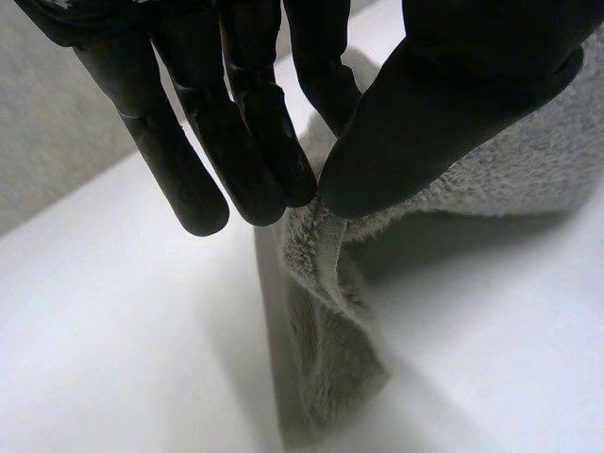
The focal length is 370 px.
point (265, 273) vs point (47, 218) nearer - Point (265, 273)
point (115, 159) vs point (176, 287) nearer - Point (176, 287)
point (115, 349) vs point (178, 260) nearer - Point (115, 349)
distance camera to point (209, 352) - 36.8 centimeters
